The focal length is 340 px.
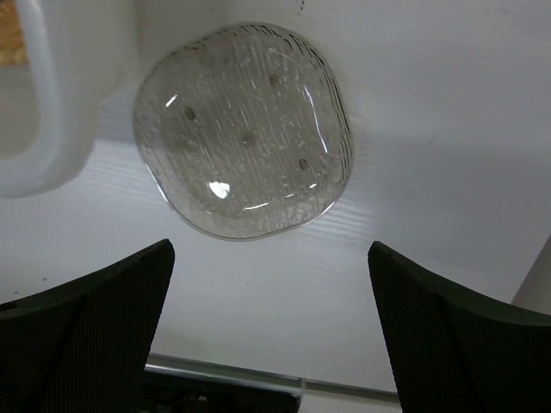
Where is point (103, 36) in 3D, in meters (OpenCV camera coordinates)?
(-0.124, -0.115, 0.230)

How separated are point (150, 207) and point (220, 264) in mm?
78

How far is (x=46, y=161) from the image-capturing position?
13.9 cm

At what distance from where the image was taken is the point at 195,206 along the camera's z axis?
0.909 feet

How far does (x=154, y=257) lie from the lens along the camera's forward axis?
12.7 centimetres

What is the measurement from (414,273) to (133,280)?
0.090 m

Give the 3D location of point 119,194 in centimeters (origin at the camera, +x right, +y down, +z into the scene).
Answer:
(-13.5, -0.8, 27.7)

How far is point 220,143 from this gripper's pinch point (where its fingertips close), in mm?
131

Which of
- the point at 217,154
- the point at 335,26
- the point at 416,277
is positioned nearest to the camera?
the point at 416,277

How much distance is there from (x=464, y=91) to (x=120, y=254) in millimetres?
307

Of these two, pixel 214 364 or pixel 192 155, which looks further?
pixel 214 364

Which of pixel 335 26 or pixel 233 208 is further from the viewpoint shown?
pixel 233 208

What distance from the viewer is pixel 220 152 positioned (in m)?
0.258

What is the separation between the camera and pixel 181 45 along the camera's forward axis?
23.0 cm

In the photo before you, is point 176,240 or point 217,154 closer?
point 217,154

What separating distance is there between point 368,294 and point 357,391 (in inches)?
4.99

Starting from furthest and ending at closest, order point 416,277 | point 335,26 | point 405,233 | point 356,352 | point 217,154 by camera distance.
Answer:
point 356,352, point 405,233, point 217,154, point 335,26, point 416,277

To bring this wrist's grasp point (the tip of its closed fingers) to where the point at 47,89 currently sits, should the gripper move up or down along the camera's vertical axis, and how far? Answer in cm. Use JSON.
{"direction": "up", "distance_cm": 6.3}

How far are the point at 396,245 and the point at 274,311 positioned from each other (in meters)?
0.128

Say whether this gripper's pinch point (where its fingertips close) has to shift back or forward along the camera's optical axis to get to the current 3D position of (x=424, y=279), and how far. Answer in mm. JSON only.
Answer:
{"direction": "back", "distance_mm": 50}

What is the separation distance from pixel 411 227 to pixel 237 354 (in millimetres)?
214

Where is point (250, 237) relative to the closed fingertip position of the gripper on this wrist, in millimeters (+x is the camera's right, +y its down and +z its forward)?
(-21, 9, 135)

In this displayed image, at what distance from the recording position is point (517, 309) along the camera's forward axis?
0.076m

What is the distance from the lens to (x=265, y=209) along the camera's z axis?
27.6 cm

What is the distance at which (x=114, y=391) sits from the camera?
98 mm

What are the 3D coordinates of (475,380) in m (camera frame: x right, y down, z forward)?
(0.038, 0.035, 0.066)

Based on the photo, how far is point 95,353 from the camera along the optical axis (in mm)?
88
